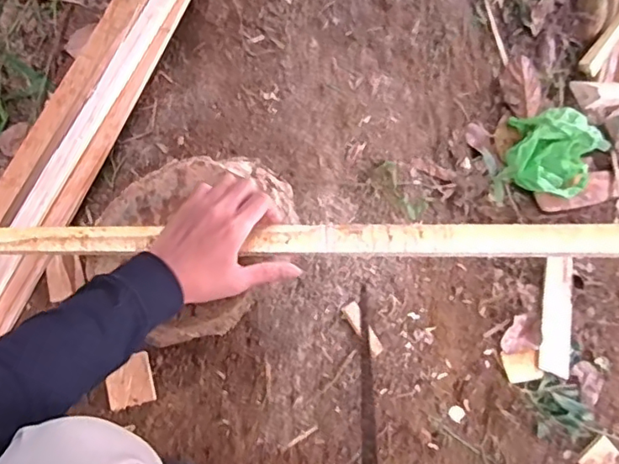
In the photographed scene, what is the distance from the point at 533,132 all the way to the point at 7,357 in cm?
89.2

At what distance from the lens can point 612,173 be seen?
3.669 ft

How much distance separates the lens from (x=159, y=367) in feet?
2.26

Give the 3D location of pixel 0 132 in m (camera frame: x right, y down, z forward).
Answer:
(-0.463, -0.150, 0.799)

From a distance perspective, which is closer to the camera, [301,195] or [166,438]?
[166,438]

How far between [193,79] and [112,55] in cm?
11.6

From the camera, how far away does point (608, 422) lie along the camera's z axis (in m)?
0.97

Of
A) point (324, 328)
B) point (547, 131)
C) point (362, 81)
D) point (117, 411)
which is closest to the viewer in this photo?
point (117, 411)

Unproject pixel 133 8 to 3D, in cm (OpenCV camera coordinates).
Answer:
(-24.9, -31.5, 78.1)

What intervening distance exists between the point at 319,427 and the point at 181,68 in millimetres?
522

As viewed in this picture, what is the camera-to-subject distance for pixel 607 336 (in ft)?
3.37

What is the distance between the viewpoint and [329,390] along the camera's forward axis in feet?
2.44

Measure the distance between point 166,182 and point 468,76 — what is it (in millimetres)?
603

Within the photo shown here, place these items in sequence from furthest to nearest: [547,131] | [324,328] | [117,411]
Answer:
[547,131]
[324,328]
[117,411]

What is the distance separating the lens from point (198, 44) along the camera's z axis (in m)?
0.80

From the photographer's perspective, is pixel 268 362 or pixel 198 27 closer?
pixel 268 362

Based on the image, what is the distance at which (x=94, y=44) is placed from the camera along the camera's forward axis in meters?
0.77

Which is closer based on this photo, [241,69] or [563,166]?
[241,69]

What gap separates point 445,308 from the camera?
34.52 inches

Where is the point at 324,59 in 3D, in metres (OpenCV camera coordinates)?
(0.017, -0.250, 0.844)

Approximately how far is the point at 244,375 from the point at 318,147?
0.33 m

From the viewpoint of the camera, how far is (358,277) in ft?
2.58

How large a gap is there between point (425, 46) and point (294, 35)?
201 millimetres
